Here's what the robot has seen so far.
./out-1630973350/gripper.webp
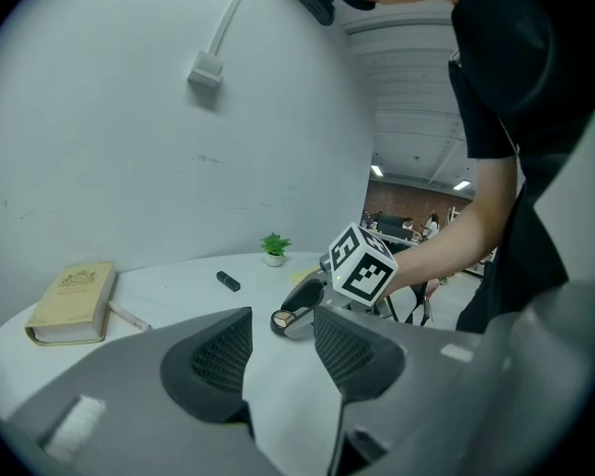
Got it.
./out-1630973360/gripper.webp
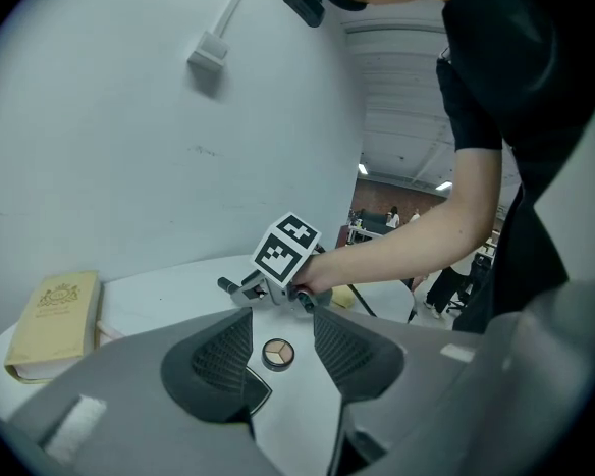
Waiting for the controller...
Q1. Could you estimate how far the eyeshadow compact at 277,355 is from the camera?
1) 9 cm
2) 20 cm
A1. 2) 20 cm

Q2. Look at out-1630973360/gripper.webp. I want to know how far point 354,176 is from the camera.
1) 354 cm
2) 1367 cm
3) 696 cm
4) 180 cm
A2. 4) 180 cm

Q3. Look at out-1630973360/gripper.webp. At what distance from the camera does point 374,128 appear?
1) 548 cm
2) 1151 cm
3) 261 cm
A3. 3) 261 cm

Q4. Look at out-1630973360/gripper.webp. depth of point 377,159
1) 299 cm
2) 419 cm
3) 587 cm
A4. 2) 419 cm

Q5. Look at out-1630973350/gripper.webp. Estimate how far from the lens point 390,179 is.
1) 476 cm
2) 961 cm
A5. 1) 476 cm

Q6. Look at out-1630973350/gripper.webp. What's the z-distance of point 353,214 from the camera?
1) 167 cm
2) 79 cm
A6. 1) 167 cm

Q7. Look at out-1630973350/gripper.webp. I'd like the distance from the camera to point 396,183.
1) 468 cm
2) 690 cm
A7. 1) 468 cm

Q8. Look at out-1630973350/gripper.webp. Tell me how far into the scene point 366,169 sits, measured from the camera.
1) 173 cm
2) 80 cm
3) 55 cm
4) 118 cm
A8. 1) 173 cm

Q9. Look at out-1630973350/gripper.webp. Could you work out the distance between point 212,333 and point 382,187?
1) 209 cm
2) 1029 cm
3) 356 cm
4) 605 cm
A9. 4) 605 cm

